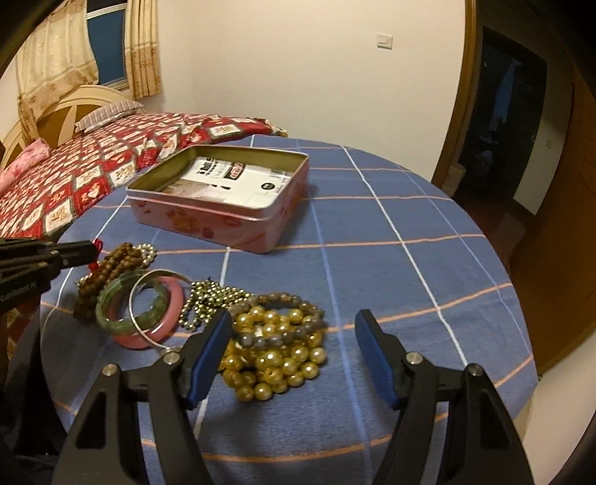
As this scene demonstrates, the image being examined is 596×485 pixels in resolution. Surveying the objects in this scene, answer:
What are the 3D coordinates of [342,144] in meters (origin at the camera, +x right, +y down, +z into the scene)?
(0.340, -0.729, 1.362)

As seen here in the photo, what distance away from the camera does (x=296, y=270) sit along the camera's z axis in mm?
200

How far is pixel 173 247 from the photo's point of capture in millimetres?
215

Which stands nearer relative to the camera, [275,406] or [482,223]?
[275,406]

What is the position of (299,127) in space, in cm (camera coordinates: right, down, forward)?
(5.7, -92.7, 148.7)

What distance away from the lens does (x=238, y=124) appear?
0.590 meters

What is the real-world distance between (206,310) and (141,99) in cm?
253.5

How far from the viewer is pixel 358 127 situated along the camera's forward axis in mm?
1220

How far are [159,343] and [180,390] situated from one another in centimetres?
10.2

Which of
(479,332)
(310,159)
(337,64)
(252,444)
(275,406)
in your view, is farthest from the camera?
(337,64)

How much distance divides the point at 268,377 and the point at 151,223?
0.735 feet

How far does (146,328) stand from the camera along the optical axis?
0.446ft

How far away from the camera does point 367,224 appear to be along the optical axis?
0.252m

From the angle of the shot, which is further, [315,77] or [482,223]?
[482,223]

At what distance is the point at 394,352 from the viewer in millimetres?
77

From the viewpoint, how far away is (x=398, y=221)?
0.258 metres

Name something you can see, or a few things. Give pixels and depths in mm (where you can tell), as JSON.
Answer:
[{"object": "pink bangle", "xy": [164, 320]}, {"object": "round table", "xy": [410, 261], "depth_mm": 210}, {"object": "dark open doorway", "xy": [510, 124]}, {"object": "red patterned quilt", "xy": [93, 175]}]

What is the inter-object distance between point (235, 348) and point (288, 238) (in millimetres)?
129
